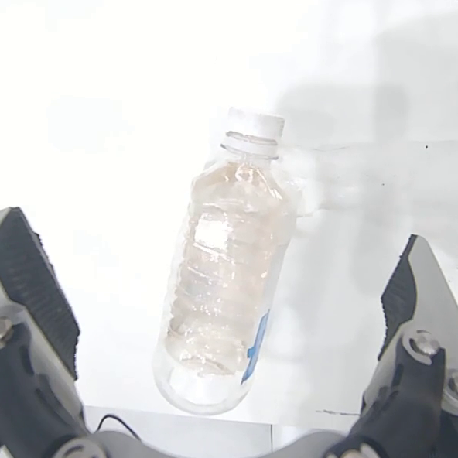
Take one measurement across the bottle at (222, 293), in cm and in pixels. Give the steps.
Real size ≈ 18.3 cm
Edges: (196, 413), (263, 114)
Apparent size = sqrt((263 - 196)^2 + (413 - 114)^2) = 306 px
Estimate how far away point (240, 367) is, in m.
0.219
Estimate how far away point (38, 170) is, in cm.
25.7
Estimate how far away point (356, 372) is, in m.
0.273
